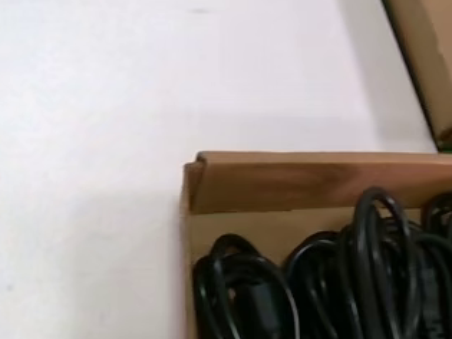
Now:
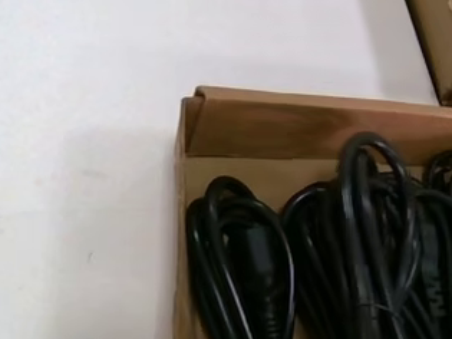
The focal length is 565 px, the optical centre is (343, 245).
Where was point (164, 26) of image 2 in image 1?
[165, 87]
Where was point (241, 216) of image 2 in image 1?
[246, 271]
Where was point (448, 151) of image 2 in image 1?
[444, 194]
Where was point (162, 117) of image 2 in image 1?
[167, 176]
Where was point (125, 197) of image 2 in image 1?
[134, 258]
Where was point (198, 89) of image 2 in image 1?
[199, 155]
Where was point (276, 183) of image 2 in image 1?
[278, 234]
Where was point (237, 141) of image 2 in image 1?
[239, 198]
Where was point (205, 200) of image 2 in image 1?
[211, 258]
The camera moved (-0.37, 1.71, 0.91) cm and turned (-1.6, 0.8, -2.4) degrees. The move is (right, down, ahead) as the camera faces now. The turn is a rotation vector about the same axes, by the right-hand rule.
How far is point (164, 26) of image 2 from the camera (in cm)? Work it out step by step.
Same point in image 1: (165, 87)
Lens distortion: small
Without the rotation = (165, 87) rotated by (1.6, -0.8, 2.4) degrees = (162, 61)
Parallax in y = 61 - 26 = 35 px
Pixels from centre = 61 - 245 = -184 px
Depth = (focal length * move down - pixels from centre * move ahead) / parallax = (565 * 1.71 - (-184) * 0.91) / 35 = (966.15 - (-167.44)) / 35 = 1133.59 / 35 = 32.4 cm
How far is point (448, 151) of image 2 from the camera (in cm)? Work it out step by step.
Same point in image 1: (444, 194)
Lens distortion: small
Without the rotation = (444, 194) rotated by (1.6, -0.8, 2.4) degrees = (439, 182)
Parallax in y = 182 - 151 = 31 px
Pixels from centre = 182 - 245 = -63 px
Depth = (focal length * move down - pixels from centre * move ahead) / parallax = (565 * 1.71 - (-63) * 0.91) / 31 = (966.15 - (-57.33)) / 31 = 1023.48 / 31 = 33.0 cm
